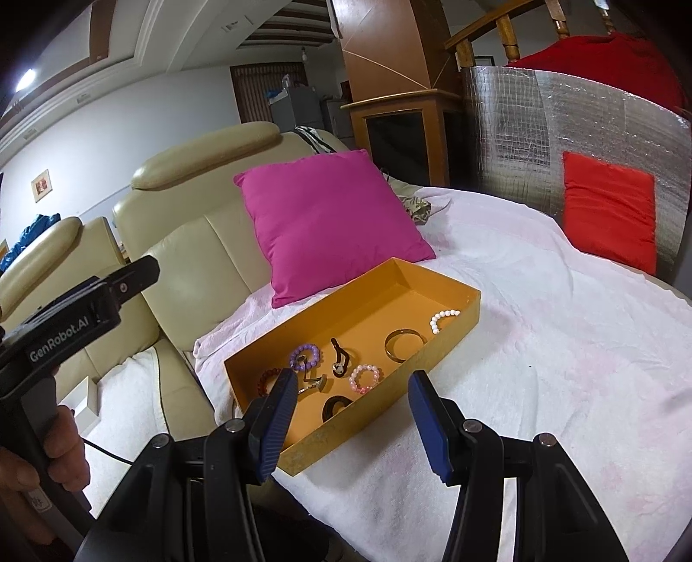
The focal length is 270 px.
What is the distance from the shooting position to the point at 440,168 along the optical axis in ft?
2.846

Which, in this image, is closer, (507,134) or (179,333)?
(179,333)

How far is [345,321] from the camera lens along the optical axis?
1.550 feet

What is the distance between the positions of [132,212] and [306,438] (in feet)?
2.394

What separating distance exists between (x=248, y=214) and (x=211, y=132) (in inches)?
13.84

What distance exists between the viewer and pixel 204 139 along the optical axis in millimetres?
594

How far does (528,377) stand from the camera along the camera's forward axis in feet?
0.991

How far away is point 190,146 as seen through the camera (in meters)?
0.569

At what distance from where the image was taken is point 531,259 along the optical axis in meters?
0.516

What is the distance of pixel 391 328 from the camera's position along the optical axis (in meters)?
0.434

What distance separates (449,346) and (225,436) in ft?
1.118

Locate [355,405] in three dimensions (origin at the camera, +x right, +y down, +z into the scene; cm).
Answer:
(0.6, 11.1, 27.6)

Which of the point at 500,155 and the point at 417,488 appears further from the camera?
the point at 500,155

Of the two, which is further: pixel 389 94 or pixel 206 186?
pixel 389 94

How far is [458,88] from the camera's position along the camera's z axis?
746 millimetres

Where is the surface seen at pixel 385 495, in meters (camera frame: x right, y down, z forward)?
(0.039, 0.209, 0.233)

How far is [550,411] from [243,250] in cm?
67.3

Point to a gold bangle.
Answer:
(404, 344)
